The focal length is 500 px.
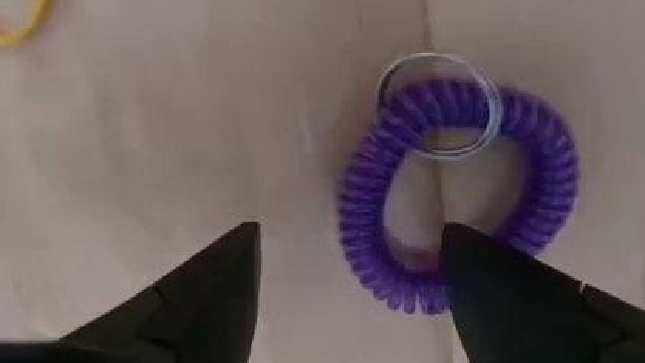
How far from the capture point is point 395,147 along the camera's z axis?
0.327ft

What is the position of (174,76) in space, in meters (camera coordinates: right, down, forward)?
(-0.030, -0.021, 0.099)

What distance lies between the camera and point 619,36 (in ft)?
0.31

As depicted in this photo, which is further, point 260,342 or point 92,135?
point 260,342

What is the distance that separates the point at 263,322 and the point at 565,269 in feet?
0.24

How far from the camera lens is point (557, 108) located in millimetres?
102

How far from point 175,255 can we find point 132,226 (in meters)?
0.01

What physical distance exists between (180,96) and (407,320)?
0.07m

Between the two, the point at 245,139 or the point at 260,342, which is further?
the point at 260,342

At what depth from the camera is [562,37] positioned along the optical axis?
0.10m

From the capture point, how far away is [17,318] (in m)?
0.12

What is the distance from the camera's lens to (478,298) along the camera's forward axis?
0.291 ft

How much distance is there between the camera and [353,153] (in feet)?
0.34

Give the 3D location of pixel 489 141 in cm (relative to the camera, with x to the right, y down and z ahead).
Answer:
(3.3, -0.8, 10.0)

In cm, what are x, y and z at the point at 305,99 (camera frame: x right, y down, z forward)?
(-0.4, -1.7, 10.1)

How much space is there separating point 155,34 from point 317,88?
0.110 ft

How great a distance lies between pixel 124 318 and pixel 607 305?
6.4 centimetres

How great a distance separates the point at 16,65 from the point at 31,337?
7.1 centimetres

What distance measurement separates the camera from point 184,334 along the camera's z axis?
62 millimetres

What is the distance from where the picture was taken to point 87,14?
94mm

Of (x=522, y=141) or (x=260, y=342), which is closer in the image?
(x=522, y=141)
